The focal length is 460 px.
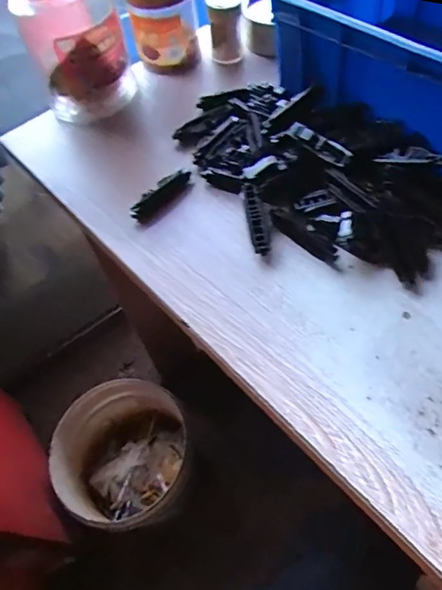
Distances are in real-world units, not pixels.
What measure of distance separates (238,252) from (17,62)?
0.94 metres

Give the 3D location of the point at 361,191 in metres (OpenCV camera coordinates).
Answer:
(0.126, -0.093, 0.402)

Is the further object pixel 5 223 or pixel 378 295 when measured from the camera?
pixel 5 223

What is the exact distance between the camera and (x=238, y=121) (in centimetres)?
52.0

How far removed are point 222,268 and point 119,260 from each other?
0.11 m

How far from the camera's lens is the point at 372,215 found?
0.41 meters

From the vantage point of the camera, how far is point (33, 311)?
1233mm

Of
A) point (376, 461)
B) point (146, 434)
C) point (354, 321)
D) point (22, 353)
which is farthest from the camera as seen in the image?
point (22, 353)

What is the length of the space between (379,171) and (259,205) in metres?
0.12

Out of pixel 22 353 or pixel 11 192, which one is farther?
pixel 22 353

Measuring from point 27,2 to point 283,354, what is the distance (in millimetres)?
463

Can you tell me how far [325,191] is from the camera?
17.56 inches

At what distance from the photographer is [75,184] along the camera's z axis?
52.7cm

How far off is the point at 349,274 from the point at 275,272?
68 mm

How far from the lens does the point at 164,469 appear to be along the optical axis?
999mm

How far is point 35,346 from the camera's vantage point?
1.22 metres

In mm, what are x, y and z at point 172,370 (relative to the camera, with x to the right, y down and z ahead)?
(-120, 187, 1142)

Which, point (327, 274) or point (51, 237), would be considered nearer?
point (327, 274)

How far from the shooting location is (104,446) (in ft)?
3.43

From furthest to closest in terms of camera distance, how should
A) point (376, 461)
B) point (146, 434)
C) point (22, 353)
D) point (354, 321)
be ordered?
1. point (22, 353)
2. point (146, 434)
3. point (354, 321)
4. point (376, 461)

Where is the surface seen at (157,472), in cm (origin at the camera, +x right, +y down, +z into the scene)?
(-13.6, 37.7, 99.2)

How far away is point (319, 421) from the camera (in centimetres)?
35.0

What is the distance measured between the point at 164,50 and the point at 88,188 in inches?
8.45
